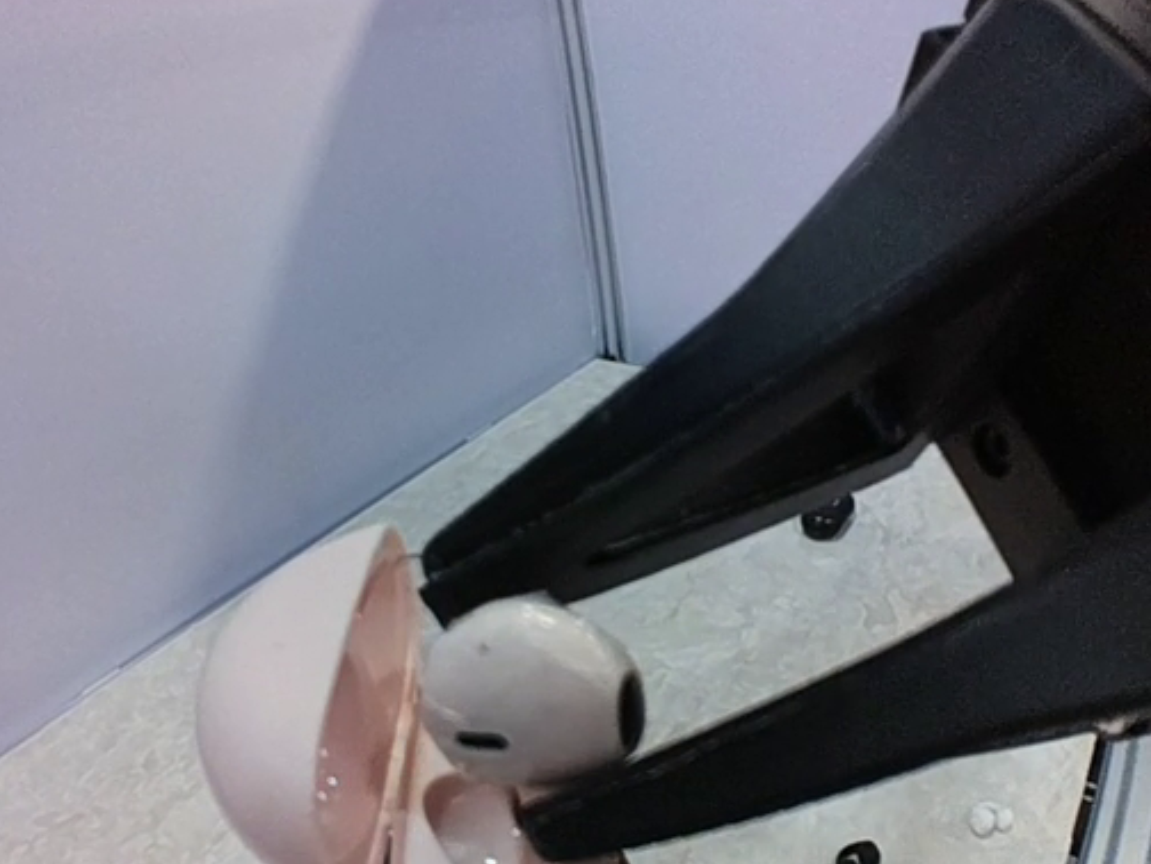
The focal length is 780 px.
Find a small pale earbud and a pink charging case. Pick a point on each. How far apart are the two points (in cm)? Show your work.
Small pale earbud: at (530, 691), depth ≈ 5.5 cm
Pink charging case: at (332, 782), depth ≈ 6.0 cm
Offset across the image ≈ 1.9 cm
Depth offset = 6.0 - 5.5 = 0.5 cm
Straight-line distance = √(offset across the image² + depth offset²) = √(1.9² + 0.5²) = 2.0 cm
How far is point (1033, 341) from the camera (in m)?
0.08
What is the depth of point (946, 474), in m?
0.69
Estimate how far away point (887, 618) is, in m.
0.55
